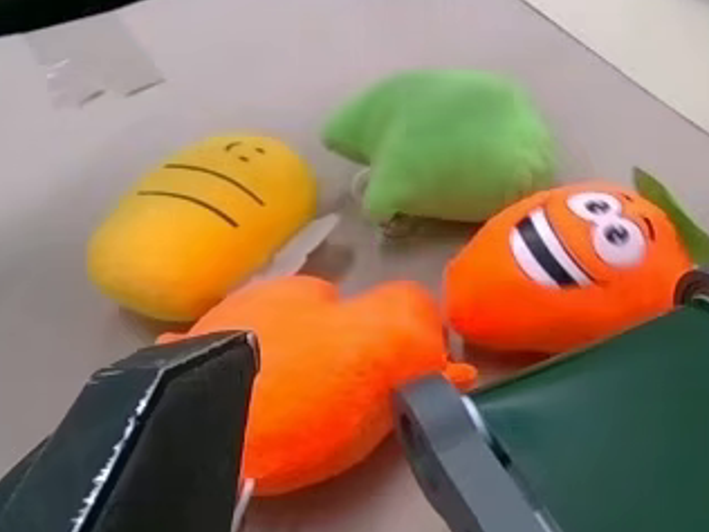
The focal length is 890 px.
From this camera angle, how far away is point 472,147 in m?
0.37

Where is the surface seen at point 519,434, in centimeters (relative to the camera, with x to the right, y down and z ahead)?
(4.6, 4.6, 24.2)

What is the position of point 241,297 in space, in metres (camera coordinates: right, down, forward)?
(-0.039, 0.011, 0.324)

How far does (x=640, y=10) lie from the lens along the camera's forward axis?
1.779 ft

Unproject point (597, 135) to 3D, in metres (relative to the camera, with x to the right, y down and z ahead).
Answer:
(0.122, -0.066, 0.441)

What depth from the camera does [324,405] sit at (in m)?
0.28

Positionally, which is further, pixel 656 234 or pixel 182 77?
pixel 182 77

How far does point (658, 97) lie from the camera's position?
46.2cm

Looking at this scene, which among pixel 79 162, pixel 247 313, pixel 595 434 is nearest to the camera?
pixel 595 434

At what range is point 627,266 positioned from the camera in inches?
12.59

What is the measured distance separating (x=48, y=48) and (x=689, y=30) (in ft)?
1.26

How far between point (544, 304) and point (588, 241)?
3.0 cm

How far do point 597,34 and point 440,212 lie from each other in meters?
0.21

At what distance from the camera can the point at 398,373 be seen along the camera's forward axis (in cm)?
29.0

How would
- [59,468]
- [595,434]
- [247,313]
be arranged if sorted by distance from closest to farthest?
1. [59,468]
2. [595,434]
3. [247,313]

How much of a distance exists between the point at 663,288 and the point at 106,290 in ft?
0.70

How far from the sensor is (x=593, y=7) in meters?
0.55

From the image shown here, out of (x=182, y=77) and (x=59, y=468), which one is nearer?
(x=59, y=468)

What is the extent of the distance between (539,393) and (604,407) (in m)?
0.02

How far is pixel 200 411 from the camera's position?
0.08m

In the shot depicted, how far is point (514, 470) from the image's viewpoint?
232 millimetres

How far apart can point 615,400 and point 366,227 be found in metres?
0.18

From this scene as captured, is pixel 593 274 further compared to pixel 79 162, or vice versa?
pixel 79 162
